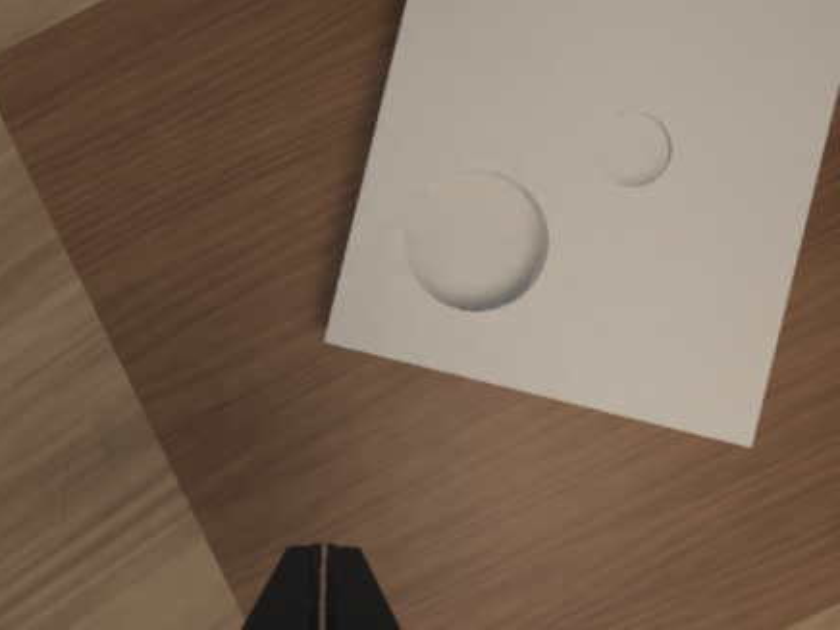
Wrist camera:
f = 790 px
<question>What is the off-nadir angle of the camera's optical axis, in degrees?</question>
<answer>4 degrees</answer>
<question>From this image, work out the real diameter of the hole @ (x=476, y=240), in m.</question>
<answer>0.04 m</answer>
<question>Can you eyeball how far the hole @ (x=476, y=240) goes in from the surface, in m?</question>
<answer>0.01 m</answer>
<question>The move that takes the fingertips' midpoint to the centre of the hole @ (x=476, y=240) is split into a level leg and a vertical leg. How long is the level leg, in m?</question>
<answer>0.07 m</answer>
